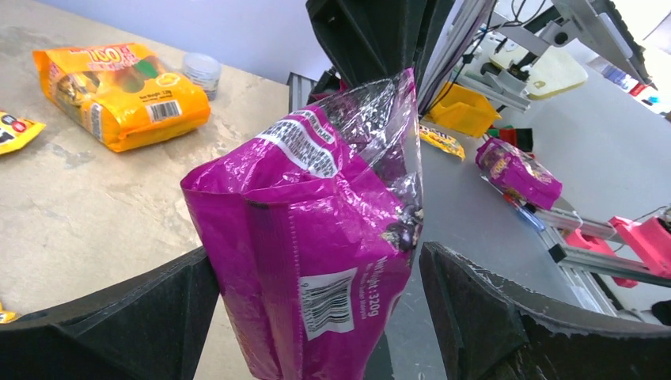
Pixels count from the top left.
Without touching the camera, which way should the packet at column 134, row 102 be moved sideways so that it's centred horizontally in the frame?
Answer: right
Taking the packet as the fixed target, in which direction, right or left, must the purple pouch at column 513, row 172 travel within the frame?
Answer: left
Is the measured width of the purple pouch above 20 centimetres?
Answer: no
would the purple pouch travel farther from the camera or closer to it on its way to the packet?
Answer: closer
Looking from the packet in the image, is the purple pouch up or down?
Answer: down
